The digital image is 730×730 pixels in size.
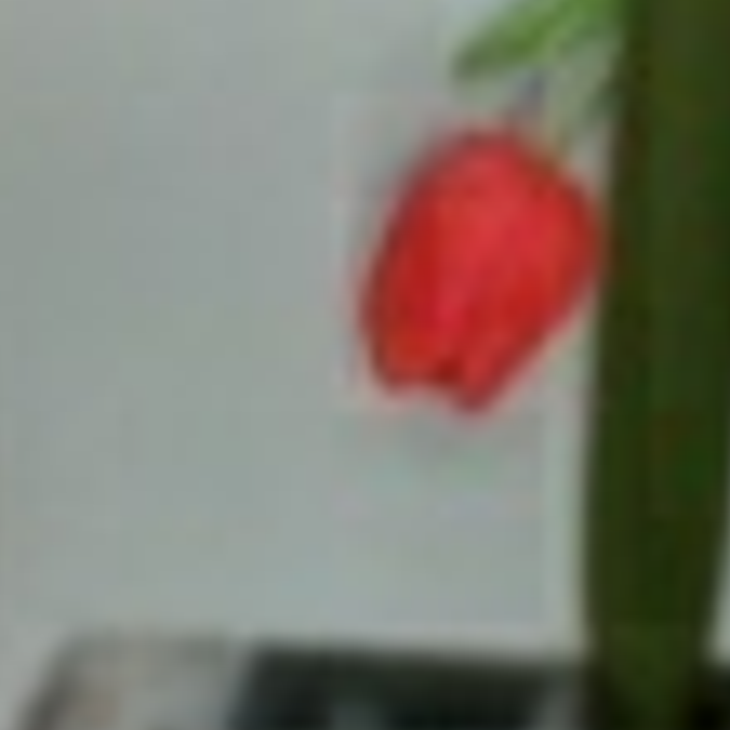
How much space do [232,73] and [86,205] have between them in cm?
3.4

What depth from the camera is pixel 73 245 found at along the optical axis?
13.94 inches

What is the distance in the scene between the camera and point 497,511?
361mm

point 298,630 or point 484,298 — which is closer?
point 484,298

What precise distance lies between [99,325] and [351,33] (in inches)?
2.64

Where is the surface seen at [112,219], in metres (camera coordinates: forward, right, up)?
(0.352, -0.042, 0.025)

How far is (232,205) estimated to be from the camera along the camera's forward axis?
13.79 inches

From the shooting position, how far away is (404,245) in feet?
1.080

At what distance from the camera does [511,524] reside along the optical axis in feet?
1.186

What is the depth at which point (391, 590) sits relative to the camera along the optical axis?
366 millimetres

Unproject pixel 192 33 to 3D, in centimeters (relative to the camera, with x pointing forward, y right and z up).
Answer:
(34.4, -2.8, 5.4)

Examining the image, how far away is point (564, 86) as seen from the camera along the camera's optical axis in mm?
342

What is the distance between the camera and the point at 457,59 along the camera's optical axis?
1.117 feet

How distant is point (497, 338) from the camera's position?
0.328 metres

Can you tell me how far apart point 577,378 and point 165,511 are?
7.8 cm

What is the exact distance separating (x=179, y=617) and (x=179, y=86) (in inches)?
3.76

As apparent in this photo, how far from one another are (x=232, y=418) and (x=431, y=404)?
3.5 centimetres

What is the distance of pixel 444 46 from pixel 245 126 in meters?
0.036

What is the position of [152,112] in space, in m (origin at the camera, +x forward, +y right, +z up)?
(0.347, -0.035, 0.042)
